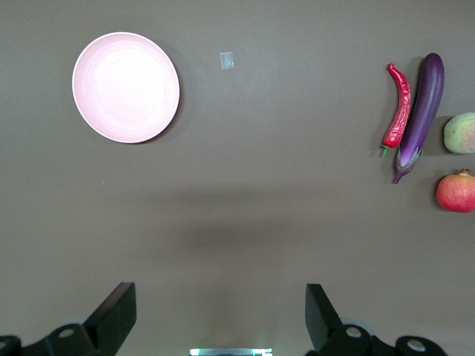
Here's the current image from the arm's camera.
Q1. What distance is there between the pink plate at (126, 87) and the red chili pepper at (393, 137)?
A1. 525 mm

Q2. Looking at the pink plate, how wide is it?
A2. 202 mm

